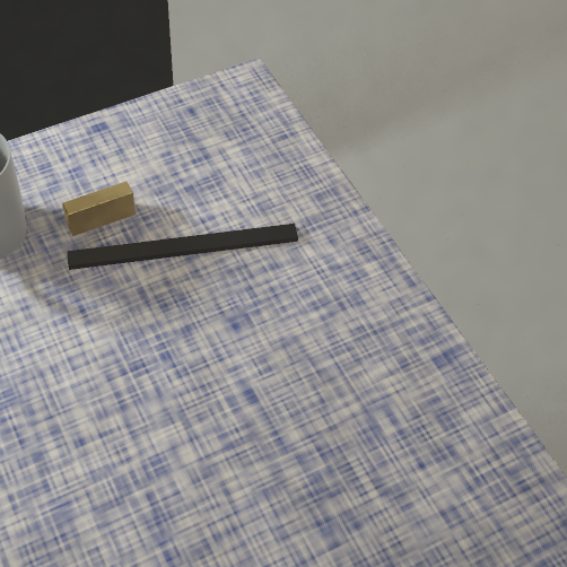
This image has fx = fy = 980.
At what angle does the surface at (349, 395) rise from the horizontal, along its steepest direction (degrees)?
roughly 0°
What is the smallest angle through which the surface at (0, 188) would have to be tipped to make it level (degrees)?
roughly 90°
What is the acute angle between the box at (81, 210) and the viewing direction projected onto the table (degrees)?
roughly 60°
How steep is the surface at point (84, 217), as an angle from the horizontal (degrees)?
roughly 90°
